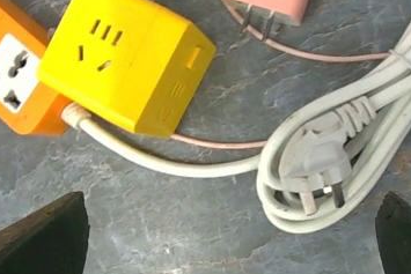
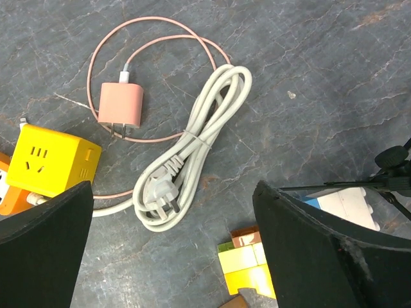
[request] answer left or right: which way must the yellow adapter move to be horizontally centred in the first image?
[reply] right
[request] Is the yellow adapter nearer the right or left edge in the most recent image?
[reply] left
